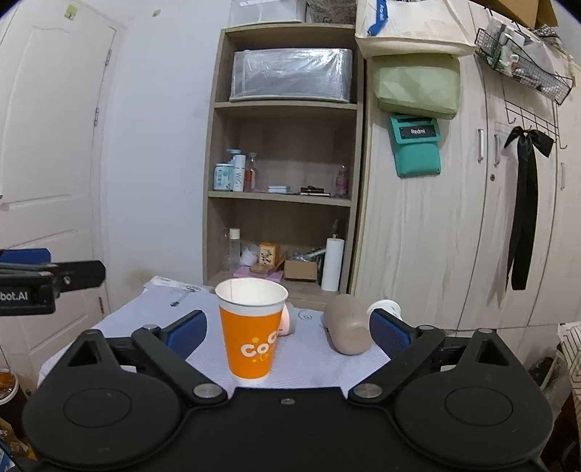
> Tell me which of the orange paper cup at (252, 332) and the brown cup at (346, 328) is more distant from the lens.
the brown cup
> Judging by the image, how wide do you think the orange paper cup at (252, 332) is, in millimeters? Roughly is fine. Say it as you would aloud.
seventy-seven millimetres
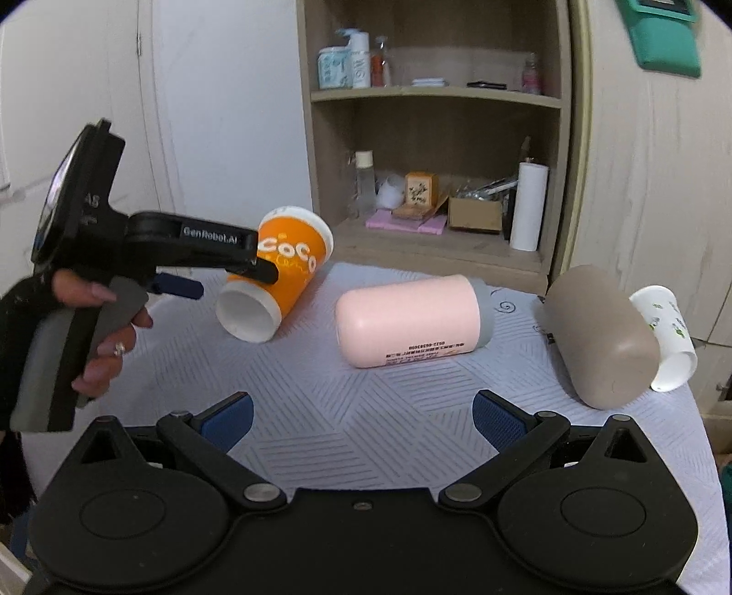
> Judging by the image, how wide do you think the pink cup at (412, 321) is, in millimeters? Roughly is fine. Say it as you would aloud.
sixty millimetres
